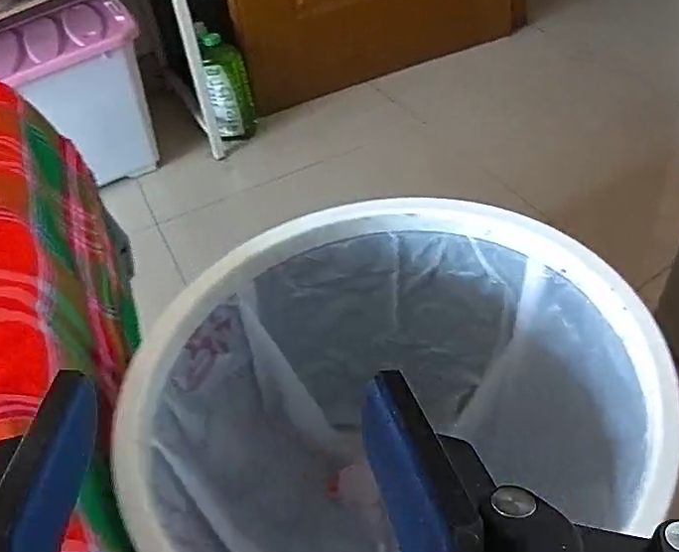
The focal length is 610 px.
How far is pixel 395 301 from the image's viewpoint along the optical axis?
0.357 meters

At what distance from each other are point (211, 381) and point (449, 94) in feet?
3.800

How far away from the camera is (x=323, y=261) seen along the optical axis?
1.094ft

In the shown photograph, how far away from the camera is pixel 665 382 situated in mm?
228

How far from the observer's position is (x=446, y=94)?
1.326m

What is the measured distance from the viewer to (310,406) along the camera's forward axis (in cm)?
38.3

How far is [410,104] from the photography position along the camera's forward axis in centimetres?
130.6

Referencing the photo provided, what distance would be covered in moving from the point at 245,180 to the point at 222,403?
2.914 ft

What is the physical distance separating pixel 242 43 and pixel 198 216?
15.39 inches

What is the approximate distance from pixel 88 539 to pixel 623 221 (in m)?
1.021

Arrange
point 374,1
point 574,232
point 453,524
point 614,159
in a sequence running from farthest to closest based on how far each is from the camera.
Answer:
point 374,1 → point 614,159 → point 574,232 → point 453,524

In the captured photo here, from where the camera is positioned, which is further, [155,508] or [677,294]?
[677,294]

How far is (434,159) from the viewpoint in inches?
45.69

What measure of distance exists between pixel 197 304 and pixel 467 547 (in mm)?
234

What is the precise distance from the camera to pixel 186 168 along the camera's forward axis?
3.943 feet

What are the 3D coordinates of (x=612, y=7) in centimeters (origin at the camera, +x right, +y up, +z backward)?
(90.0, 80.9, -166.5)

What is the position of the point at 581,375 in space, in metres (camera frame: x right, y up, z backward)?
(0.123, -0.051, -0.290)

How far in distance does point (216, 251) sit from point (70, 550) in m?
0.875

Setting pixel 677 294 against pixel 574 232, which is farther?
pixel 574 232

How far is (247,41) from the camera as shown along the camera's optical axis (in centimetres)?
119.2

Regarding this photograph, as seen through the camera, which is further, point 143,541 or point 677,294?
point 677,294

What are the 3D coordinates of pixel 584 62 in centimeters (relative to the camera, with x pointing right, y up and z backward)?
(64.5, 52.3, -141.0)

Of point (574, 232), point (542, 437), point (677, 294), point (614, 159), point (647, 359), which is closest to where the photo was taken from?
point (647, 359)
